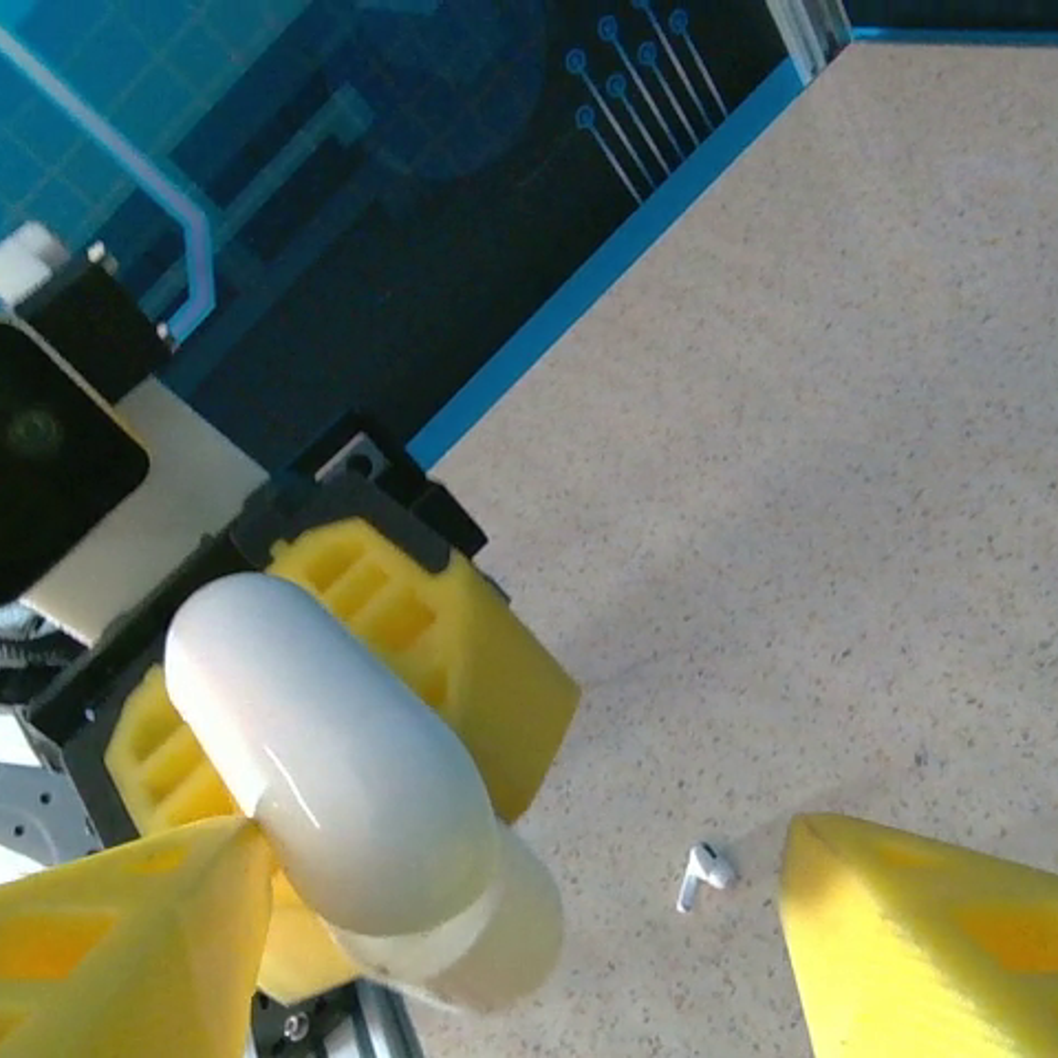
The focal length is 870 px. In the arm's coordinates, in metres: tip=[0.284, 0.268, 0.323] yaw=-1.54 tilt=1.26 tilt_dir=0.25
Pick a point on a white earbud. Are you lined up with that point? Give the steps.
White earbud: pixel (708, 869)
Going straight down, the gripper lands at: (525, 858)
Error right in the image ~ -0.098 m (measured in the arm's xy plane; from this camera angle, the point appears right of the landing spot)
Error up in the image ~ 0.115 m
Image right, in the arm's axes = (cos(yaw), sin(yaw)) = (cos(-1.54), sin(-1.54)) = (0.031, -1.000)
Image up, in the arm's axes = (-sin(yaw), cos(yaw)) = (1.000, 0.031)
Move = error right * image right + error up * image up = -0.098 * (0.031, -1.000) + 0.115 * (1.000, 0.031) = (0.112, 0.102) m
Target = tip + move = (0.284, 0.268) + (0.112, 0.102) = (0.396, 0.370) m
Length of the move = sqrt(0.112**2 + 0.102**2) = 0.151 m
Lined up (within 0.02 m)? 0.151 >= 0.02, so no
